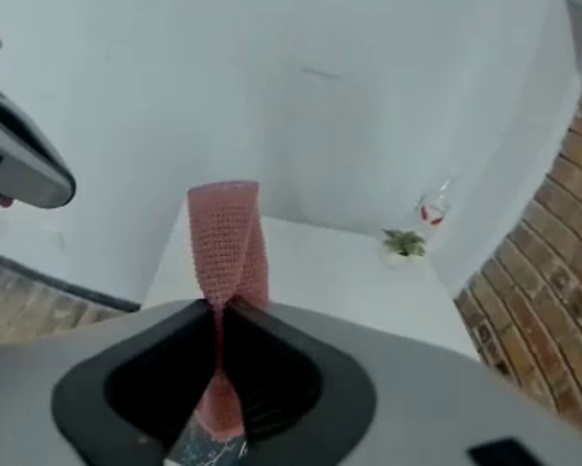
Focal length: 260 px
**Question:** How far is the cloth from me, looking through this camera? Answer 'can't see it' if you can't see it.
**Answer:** 4.5 inches

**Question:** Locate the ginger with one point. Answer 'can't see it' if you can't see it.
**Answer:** can't see it

